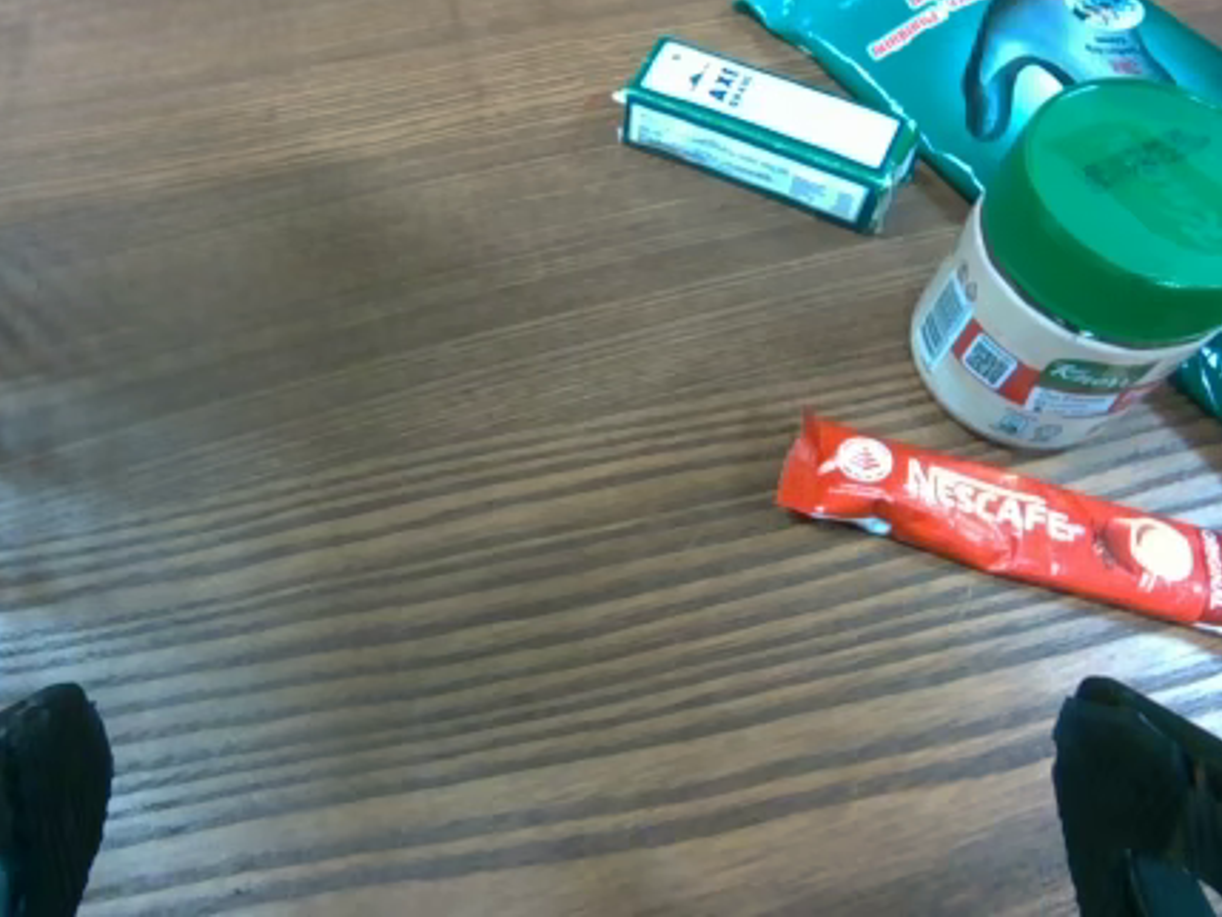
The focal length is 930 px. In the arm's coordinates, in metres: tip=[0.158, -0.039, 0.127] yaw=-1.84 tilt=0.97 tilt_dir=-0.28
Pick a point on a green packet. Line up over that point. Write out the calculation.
Green packet: pixel (955, 15)
Where the gripper would land: (569, 840)
Error right in the picture ~ 0.137 m
Error up in the picture ~ 0.277 m
Picture right, in the arm's axes = (cos(yaw), sin(yaw)) = (cos(-1.84), sin(-1.84)) = (-0.266, -0.964)
Picture up, in the arm's axes = (-sin(yaw), cos(yaw)) = (0.964, -0.266)
Move = error right * picture right + error up * picture up = 0.137 * (-0.266, -0.964) + 0.277 * (0.964, -0.266) = (0.231, -0.206) m
Target = tip + move = (0.158, -0.039) + (0.231, -0.206) = (0.389, -0.245) m
Distance to move = sqrt(0.231**2 + (-0.206)**2) = 0.310 m
Already lined up (within 0.02 m)? 0.310 >= 0.02, so no
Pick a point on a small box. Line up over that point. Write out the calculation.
Small box: pixel (727, 118)
Where the gripper would land: (569, 840)
Error right in the picture ~ 0.046 m
Error up in the picture ~ 0.212 m
Picture right, in the arm's axes = (cos(yaw), sin(yaw)) = (cos(-1.84), sin(-1.84)) = (-0.266, -0.964)
Picture up, in the arm's axes = (-sin(yaw), cos(yaw)) = (0.964, -0.266)
Move = error right * picture right + error up * picture up = 0.046 * (-0.266, -0.964) + 0.212 * (0.964, -0.266) = (0.192, -0.101) m
Target = tip + move = (0.158, -0.039) + (0.192, -0.101) = (0.350, -0.140) m
Distance to move = sqrt(0.192**2 + (-0.101)**2) = 0.217 m
Already lined up (within 0.02 m)? 0.217 >= 0.02, so no
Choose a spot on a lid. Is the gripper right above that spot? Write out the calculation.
Lid: pixel (1143, 203)
Where the gripper would land: (569, 840)
Error right in the picture ~ 0.129 m
Error up in the picture ~ 0.128 m
Picture right, in the arm's axes = (cos(yaw), sin(yaw)) = (cos(-1.84), sin(-1.84)) = (-0.266, -0.964)
Picture up, in the arm's axes = (-sin(yaw), cos(yaw)) = (0.964, -0.266)
Move = error right * picture right + error up * picture up = 0.129 * (-0.266, -0.964) + 0.128 * (0.964, -0.266) = (0.089, -0.158) m
Target = tip + move = (0.158, -0.039) + (0.089, -0.158) = (0.247, -0.197) m
Distance to move = sqrt(0.089**2 + (-0.158)**2) = 0.181 m
Lined up (within 0.02 m)? 0.181 >= 0.02, so no
